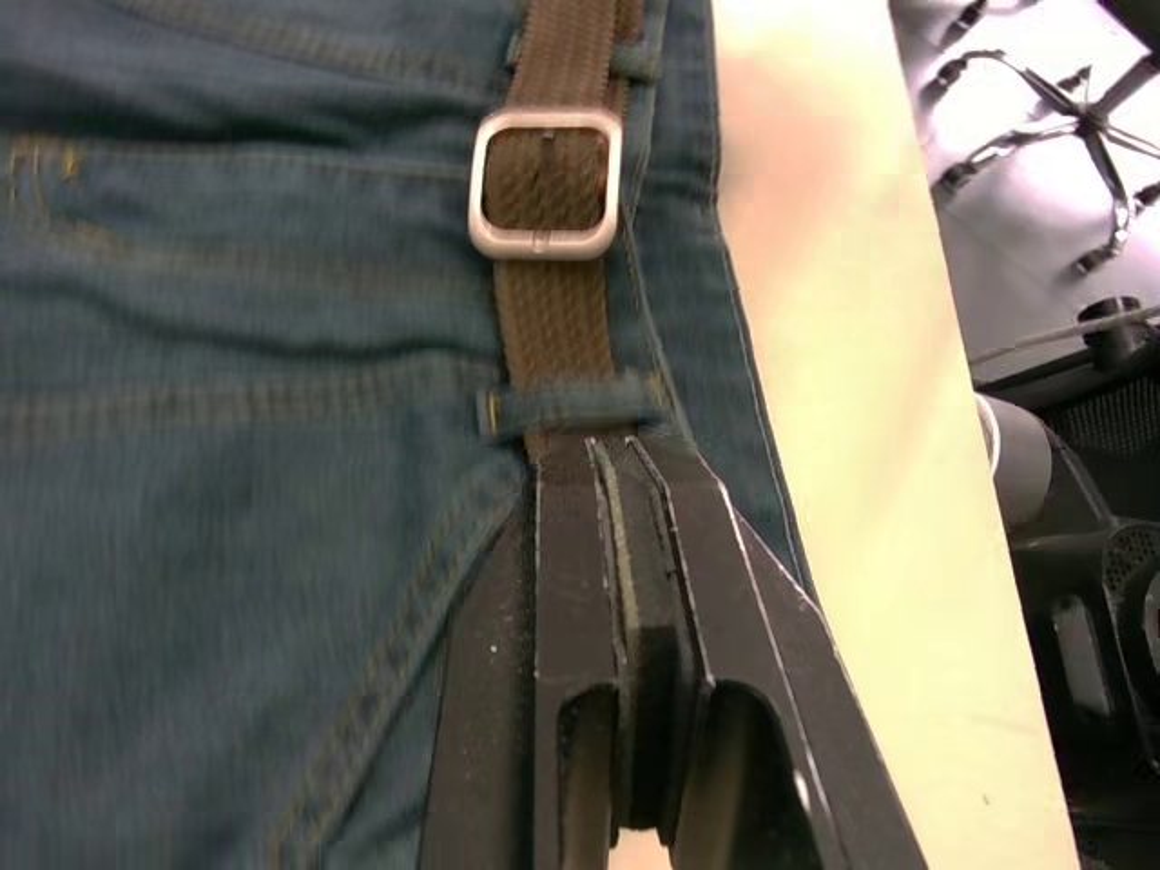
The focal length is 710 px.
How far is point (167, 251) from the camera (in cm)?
18.5
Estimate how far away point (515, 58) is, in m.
0.215
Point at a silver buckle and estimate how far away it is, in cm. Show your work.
Position in the image: (497, 243)
Edge pixels: (469, 181), (618, 186)
Apparent size = √((618 − 469)² + (186 − 181)²) = 149 px
Actual size ≈ 3.8 cm
Distance from the camera = focal length × actual size ÷ apparent size = 710 × 3.8 ÷ 149 = 18.1 cm
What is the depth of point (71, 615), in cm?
14.7
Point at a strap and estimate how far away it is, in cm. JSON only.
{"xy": [546, 180], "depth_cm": 18.1}
